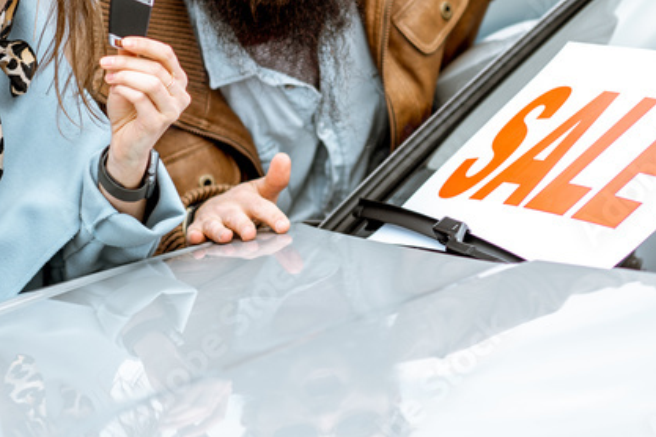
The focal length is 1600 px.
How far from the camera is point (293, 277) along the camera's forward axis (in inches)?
80.4

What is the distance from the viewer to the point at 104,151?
2402mm

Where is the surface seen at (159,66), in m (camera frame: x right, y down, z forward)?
(-0.24, -0.21, 2.22)

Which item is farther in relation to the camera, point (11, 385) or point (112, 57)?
point (112, 57)

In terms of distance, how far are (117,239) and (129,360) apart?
525mm

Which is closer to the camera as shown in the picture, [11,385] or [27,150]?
[11,385]

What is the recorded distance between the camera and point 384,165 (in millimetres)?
2353

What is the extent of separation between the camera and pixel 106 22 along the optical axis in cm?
284

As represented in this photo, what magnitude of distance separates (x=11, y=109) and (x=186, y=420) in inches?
34.0

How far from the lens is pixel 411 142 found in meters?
2.37

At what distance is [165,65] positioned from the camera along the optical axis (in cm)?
223

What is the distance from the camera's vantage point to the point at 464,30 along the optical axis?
309 cm

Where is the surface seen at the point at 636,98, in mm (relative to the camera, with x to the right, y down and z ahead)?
(421, -165, 2183)

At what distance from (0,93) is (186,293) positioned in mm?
519

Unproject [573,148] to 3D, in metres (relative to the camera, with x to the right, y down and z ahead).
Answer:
(0.33, -0.09, 2.16)

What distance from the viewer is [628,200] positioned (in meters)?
2.04

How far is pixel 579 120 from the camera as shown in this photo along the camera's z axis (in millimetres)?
2201

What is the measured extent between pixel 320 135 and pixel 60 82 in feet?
2.06

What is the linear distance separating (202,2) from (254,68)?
0.16m

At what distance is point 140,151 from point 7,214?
0.69ft
